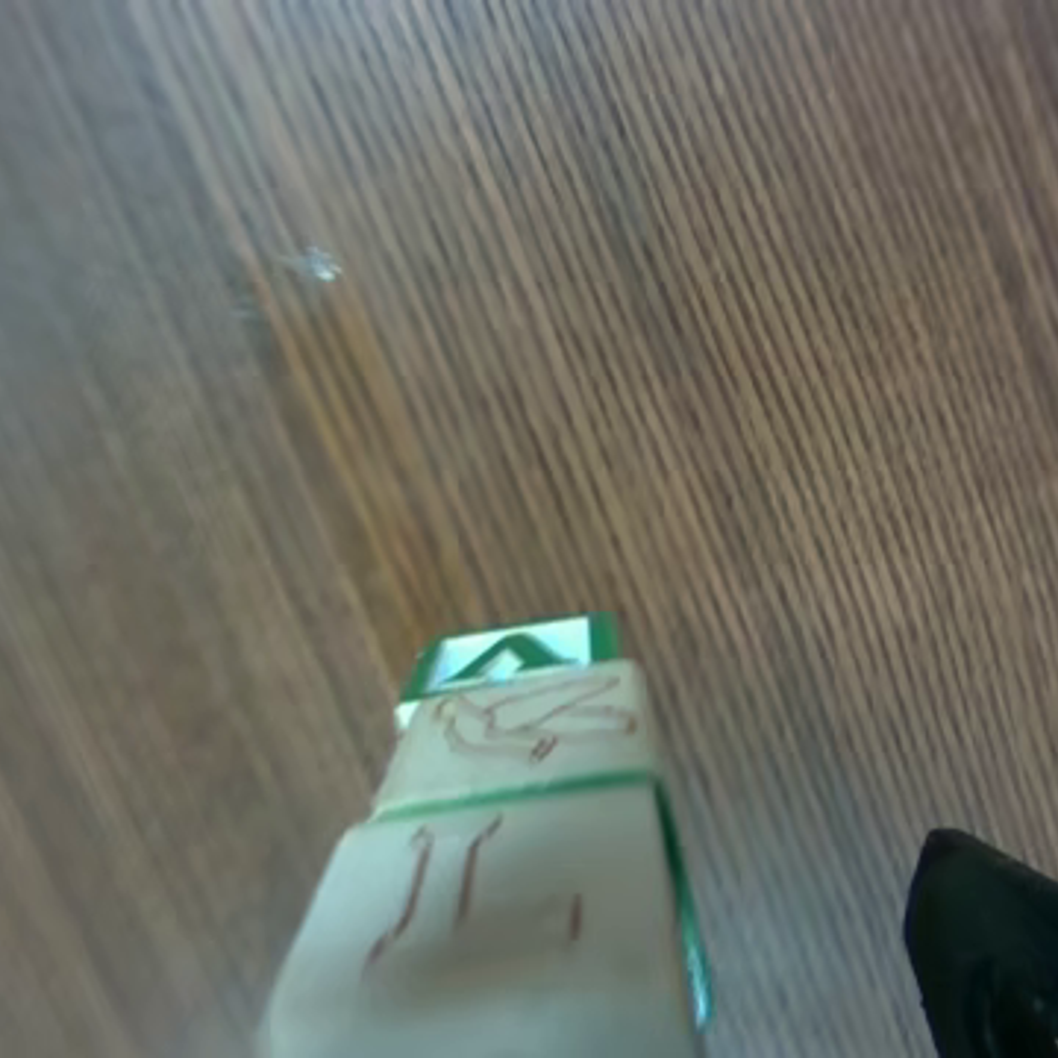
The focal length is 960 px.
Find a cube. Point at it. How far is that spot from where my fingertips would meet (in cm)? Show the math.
Where the fingertips would meet: pixel (447, 876), depth ≈ 9.5 cm
Cube: pixel (489, 941), depth ≈ 7.4 cm
Ahead = object depth - fingertip depth = 7.4 - 9.5 = -2.1 cm
Right of the fingertips ≈ 0.3 cm
Down from the fingertips ≈ -0.3 cm
Total distance = sqrt(ahead^2 + right^2 + down^2) = sqrt((-2.1)^2 + 0.3^2 + (-0.3)^2) = 2.1 cm
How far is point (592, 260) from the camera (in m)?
0.139
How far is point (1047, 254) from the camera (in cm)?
13.1
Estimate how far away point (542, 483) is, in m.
0.146
